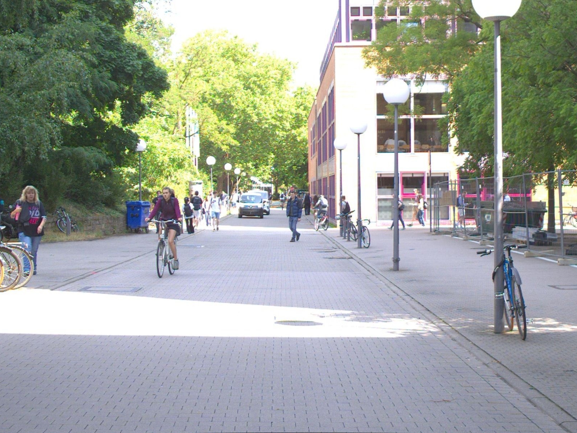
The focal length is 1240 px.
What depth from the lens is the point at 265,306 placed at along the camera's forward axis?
17.9 metres

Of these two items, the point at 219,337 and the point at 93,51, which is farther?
the point at 93,51

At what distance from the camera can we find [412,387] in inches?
406

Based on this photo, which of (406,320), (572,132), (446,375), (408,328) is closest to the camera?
(446,375)

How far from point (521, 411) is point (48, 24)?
29509 millimetres

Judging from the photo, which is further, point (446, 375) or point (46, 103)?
point (46, 103)

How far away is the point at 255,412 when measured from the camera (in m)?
9.08

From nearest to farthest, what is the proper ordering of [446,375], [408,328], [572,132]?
[446,375] → [408,328] → [572,132]

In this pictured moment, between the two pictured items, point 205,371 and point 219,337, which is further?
point 219,337

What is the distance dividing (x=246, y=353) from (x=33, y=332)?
9.55ft

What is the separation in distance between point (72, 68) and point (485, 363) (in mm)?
26666

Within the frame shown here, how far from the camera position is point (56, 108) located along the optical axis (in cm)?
3677

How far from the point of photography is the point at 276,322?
15689mm

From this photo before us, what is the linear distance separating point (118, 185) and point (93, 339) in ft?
125

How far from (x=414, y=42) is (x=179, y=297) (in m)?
31.6

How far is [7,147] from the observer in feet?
112

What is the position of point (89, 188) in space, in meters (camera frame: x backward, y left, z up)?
(-48.63, 7.81, 1.07)

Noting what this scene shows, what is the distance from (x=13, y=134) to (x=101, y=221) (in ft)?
44.6

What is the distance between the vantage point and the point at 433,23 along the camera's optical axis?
165 ft

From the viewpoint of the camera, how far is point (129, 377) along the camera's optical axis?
35.1 ft

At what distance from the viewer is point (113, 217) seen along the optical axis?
49.1 m

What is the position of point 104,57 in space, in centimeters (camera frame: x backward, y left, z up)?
(-4346, 646, 554)

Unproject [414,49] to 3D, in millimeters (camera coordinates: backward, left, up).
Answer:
(-43099, -4405, 5781)
